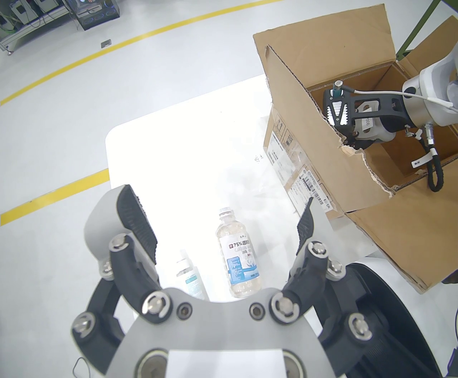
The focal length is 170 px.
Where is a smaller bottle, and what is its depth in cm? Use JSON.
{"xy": [188, 277], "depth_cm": 35.5}
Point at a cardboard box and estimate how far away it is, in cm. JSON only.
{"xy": [360, 45], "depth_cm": 31.5}
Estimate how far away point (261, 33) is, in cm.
29.3
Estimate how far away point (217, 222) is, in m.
0.420
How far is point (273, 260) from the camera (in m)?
0.383
